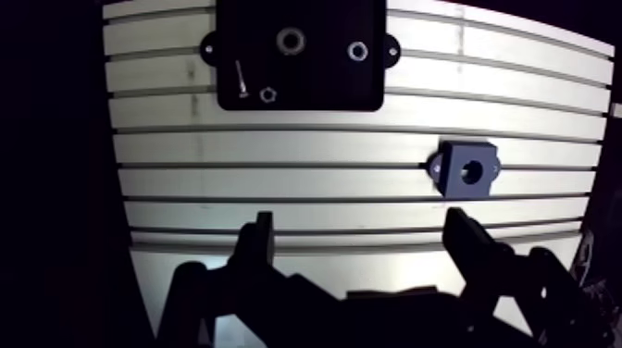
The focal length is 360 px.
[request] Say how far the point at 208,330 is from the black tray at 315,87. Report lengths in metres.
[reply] 0.355 metres
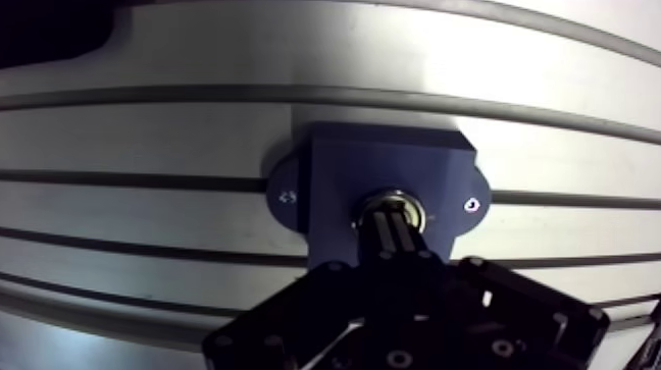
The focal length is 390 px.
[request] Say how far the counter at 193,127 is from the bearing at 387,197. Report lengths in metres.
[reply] 0.101 metres
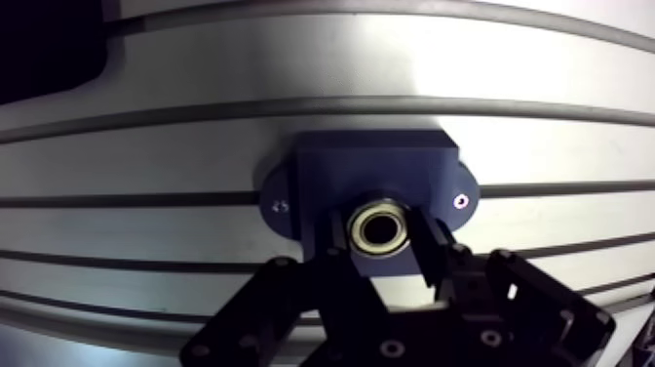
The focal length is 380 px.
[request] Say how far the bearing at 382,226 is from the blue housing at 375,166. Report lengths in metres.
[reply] 0.030 metres
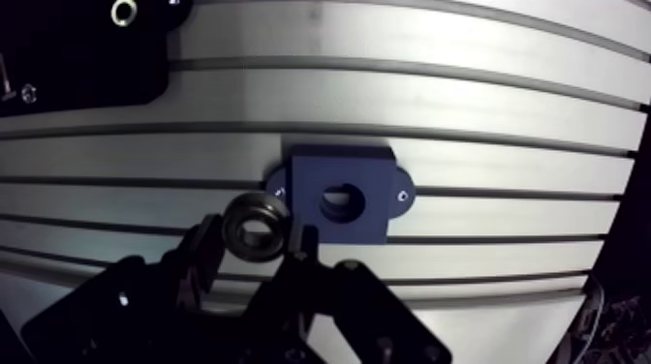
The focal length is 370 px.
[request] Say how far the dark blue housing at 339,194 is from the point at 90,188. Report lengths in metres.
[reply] 0.233 metres
